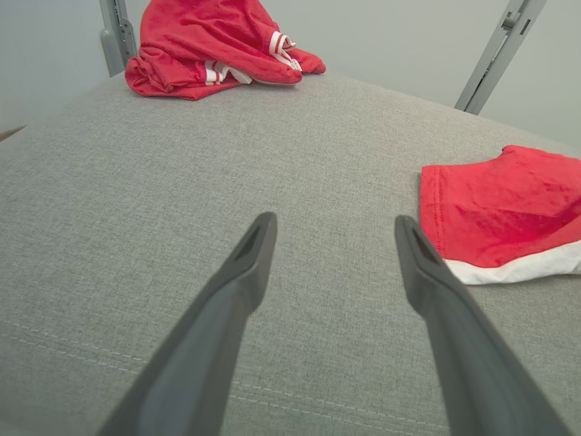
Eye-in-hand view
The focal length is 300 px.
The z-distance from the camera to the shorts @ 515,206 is 23.9 cm.
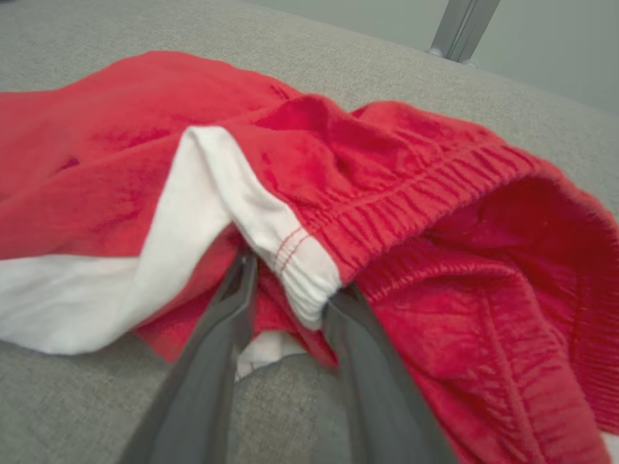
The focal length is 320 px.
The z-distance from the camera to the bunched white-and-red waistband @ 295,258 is 8.2 cm.
